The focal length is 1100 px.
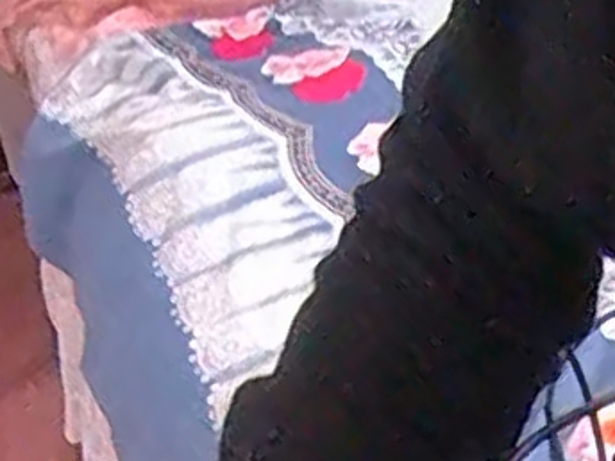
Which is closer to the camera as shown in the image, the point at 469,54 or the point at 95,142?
the point at 469,54

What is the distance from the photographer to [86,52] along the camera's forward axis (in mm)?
1186

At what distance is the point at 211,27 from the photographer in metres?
1.188

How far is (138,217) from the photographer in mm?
925

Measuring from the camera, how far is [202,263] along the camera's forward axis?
881 millimetres

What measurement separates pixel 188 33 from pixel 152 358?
18.83 inches

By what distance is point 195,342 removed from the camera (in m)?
0.813

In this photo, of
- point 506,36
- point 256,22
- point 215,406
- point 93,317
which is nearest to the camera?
point 506,36

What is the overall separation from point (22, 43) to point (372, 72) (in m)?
0.458

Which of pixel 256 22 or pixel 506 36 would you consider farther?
pixel 256 22

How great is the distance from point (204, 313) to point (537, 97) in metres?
0.516

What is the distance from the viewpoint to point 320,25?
1.164 m

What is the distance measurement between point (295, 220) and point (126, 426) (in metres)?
0.215

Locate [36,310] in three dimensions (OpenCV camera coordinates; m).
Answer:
(-0.378, 0.110, 1.576)

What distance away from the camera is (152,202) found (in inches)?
36.68

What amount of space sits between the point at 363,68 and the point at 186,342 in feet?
1.139

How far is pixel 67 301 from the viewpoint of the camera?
113.3cm

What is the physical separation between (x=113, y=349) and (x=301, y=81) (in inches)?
13.44

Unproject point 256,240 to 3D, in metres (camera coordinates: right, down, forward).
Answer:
(-0.041, 0.008, 0.890)

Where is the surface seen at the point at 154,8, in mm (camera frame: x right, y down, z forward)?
(-170, -248, 1228)

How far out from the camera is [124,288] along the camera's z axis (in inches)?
34.76

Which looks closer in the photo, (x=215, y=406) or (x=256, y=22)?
(x=215, y=406)

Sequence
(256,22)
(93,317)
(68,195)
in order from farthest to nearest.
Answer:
(256,22) > (68,195) > (93,317)
